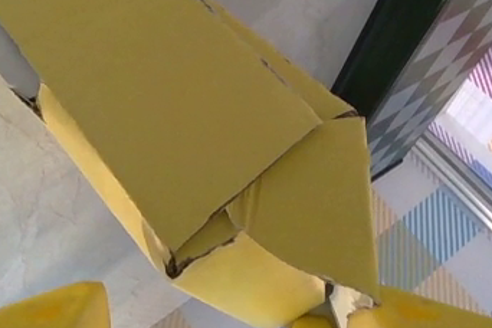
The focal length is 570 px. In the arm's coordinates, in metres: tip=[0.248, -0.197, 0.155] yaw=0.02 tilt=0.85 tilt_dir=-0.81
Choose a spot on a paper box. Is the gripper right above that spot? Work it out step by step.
Paper box: pixel (223, 157)
Spot straight below the gripper: (174, 243)
Offset right in the picture ~ 0.015 m
Offset up in the picture ~ 0.007 m
Picture right, in the arm's axes = (cos(yaw), sin(yaw)) = (cos(0.02), sin(0.02)) = (1.000, 0.020)
Picture up, in the arm's axes = (-sin(yaw), cos(yaw)) = (-0.020, 1.000)
Move = offset right * picture right + offset up * picture up = 0.015 * (1.000, 0.020) + 0.007 * (-0.020, 1.000) = (0.015, 0.007) m
Target = tip + move = (0.248, -0.197) + (0.015, 0.007) = (0.263, -0.190) m
Distance to move = sqrt(0.015**2 + 0.007**2) = 0.017 m
Lined up (within 0.02 m)? 0.017 < 0.02, so yes
